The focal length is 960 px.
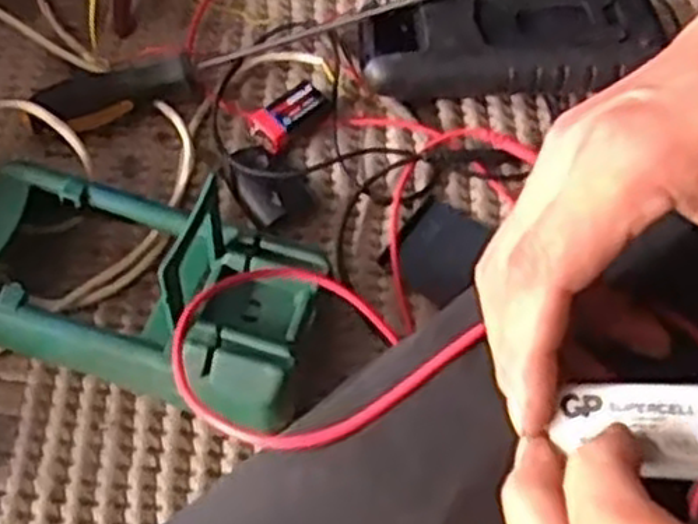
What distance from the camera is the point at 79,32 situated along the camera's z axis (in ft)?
2.12

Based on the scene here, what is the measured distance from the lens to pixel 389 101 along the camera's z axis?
1.976 ft

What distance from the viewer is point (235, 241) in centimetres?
49.9

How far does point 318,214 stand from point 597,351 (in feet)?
0.90

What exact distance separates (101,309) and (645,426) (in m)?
0.33

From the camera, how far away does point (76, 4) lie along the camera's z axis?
0.66 metres

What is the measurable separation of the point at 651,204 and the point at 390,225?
0.987ft

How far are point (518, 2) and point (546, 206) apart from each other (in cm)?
35.7

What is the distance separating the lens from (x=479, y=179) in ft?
1.93

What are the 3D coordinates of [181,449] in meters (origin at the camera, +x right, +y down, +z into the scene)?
(-0.086, 0.093, 0.501)

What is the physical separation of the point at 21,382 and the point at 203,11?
28.0 cm

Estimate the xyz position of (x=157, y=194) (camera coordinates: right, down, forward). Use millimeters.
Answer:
(-117, -42, 578)

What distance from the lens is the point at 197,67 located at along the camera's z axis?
597 mm

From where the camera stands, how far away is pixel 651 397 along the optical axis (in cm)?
29.0

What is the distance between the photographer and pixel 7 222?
50.8 cm

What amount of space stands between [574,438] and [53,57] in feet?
1.50

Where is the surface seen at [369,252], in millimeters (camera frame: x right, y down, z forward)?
(12, -7, 567)

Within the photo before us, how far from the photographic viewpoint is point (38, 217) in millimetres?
550
